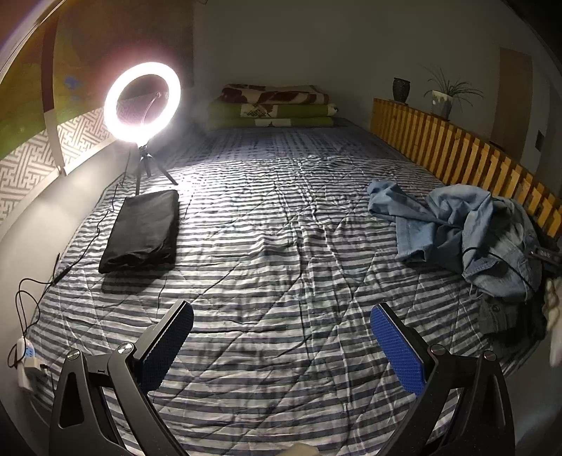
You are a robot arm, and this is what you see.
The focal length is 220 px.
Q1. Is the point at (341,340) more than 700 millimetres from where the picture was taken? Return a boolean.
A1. false

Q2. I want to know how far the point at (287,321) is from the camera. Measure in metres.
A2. Around 0.340 metres.

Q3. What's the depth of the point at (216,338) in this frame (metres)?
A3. Roughly 0.311 metres.

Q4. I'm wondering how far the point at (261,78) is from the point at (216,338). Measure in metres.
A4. About 1.834 metres apart.

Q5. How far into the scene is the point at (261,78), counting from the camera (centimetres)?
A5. 141.3 centimetres from the camera.

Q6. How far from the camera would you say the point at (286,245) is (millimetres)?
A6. I'd say 465 millimetres.

